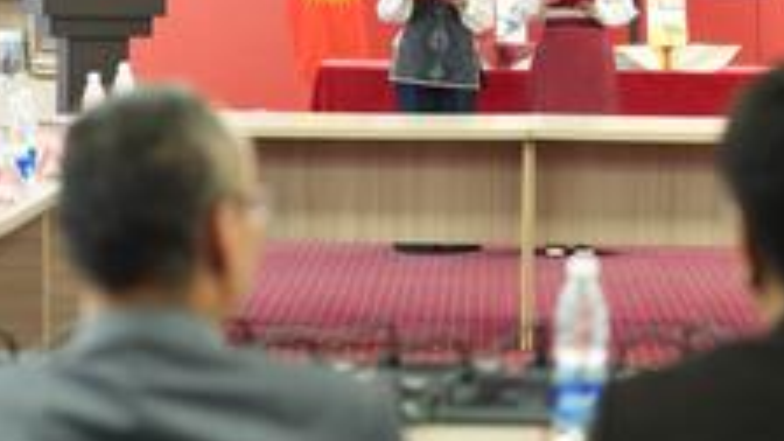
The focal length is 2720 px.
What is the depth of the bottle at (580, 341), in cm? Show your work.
Opposite edges: (580, 251), (580, 430)
True span: about 21.5 cm
Span in the image = 430 - 251 = 179 px
Distance from the camera = focal length * true span / span in the image = 2720 * 21.5 / 179 = 326.7 cm
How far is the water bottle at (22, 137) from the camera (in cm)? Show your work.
Opposite edges: (22, 80), (24, 182)
True span: about 25.3 cm
Span in the image = sqrt((24 - 22)^2 + (182 - 80)^2) = 102 px
Distance from the camera = focal length * true span / span in the image = 2720 * 25.3 / 102 = 674.7 cm
